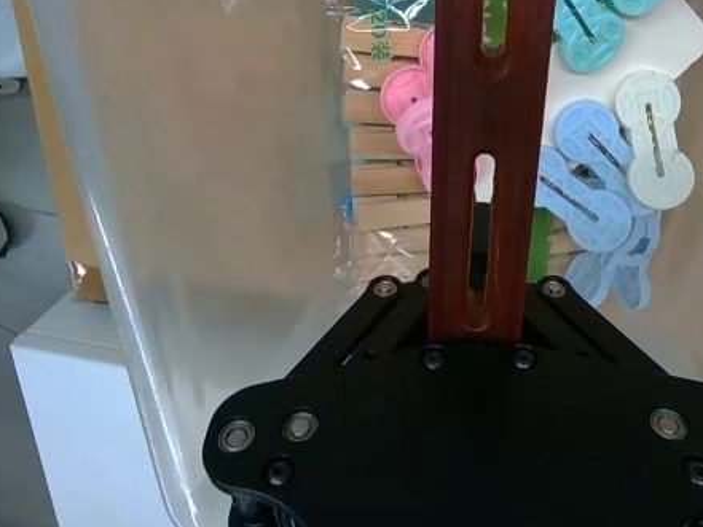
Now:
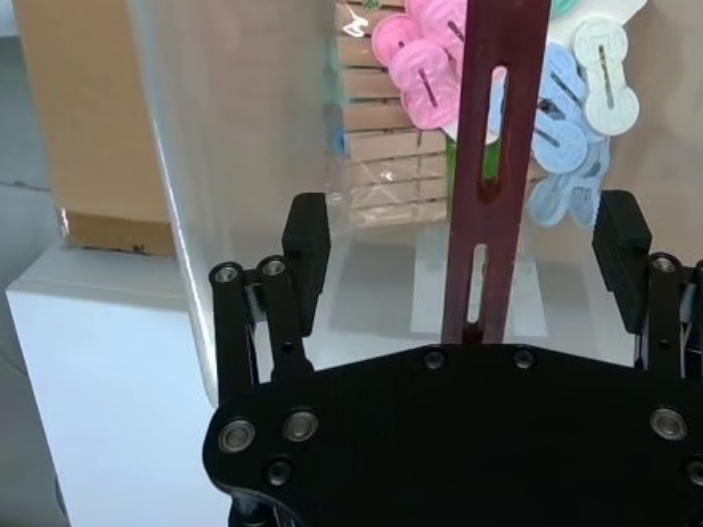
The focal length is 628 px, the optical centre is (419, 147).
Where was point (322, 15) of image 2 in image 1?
[329, 67]
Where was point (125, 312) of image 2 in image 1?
[124, 377]
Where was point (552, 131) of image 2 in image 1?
[589, 202]
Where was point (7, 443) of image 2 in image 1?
hidden
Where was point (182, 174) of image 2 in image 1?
[129, 259]
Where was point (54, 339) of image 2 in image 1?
[56, 400]
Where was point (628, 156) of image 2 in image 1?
[683, 232]
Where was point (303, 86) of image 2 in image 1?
[312, 142]
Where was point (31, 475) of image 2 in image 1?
hidden
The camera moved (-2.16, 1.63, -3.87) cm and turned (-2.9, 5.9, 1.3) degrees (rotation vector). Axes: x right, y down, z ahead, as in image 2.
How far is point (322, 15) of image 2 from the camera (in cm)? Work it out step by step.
Same point in image 1: (329, 67)
Lens distortion: small
Without the rotation = (329, 67) rotated by (2.9, -5.9, -1.3) degrees = (259, 35)
Disparity in x = 259 − 322 = -63 px
Pixels from centre = 259 − 419 = -160 px
Depth = (focal length × move right − pixels from centre × move ahead) ÷ disparity = (628 × (-2.16) − (-160) × (-3.87)) ÷ (-63) = (-1356.48 − 619.2) ÷ (-63) = -1975.68 ÷ (-63) = 31.4 cm
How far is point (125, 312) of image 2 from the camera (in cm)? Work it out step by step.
Same point in image 1: (124, 377)
Lens distortion: small
Without the rotation = (124, 377) rotated by (2.9, -5.9, -1.3) degrees = (52, 361)
Disparity in x = 52 − 125 = -73 px
Pixels from centre = 52 − 419 = -367 px
Depth = (focal length × move right − pixels from centre × move ahead) ÷ disparity = (628 × (-2.16) − (-367) × (-3.87)) ÷ (-73) = (-1356.48 − 1420.29) ÷ (-73) = -2776.77 ÷ (-73) = 38.0 cm
